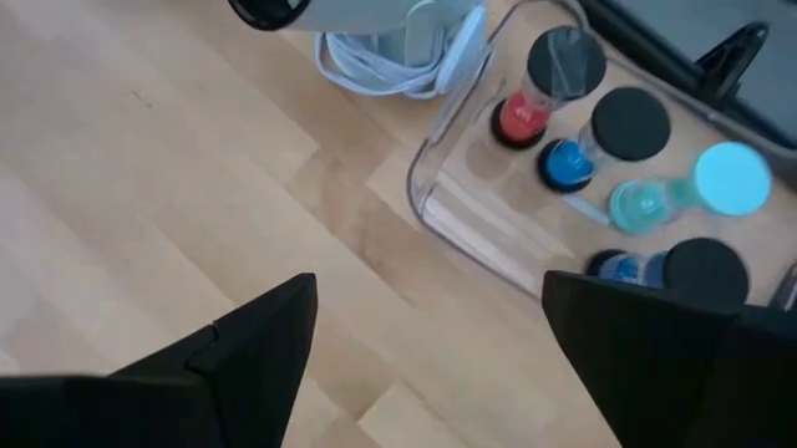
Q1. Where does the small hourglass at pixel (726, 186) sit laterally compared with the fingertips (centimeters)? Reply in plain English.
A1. Maybe 18.4 cm right.

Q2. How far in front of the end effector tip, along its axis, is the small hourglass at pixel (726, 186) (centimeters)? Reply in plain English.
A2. 13.5 cm from the fingertips.

